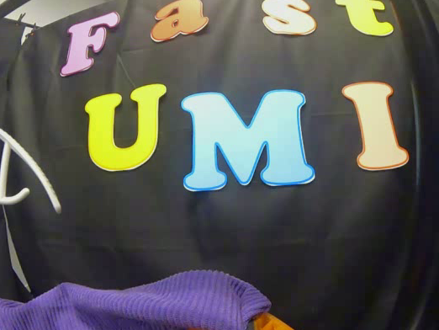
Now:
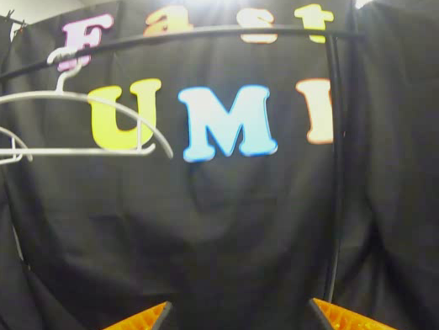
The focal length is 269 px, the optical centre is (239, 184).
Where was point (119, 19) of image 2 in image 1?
[126, 17]
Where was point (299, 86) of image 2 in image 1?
[347, 91]
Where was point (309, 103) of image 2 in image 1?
[360, 114]
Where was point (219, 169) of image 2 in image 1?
[233, 202]
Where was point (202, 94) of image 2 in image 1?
[212, 102]
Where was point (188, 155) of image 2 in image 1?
[190, 182]
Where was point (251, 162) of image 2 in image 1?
[277, 194]
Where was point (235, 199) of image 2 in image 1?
[251, 243]
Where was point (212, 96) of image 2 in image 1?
[225, 104]
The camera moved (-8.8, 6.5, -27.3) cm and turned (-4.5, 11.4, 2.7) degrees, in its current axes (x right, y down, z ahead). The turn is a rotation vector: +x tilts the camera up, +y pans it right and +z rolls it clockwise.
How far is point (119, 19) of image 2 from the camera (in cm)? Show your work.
In image 1: (126, 17)
Lens distortion: too large to triangulate
Estimated depth ≈ 93.6 cm
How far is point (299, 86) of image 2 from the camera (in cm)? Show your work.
In image 1: (347, 91)
Lens distortion: too large to triangulate
Estimated depth ≈ 101.4 cm
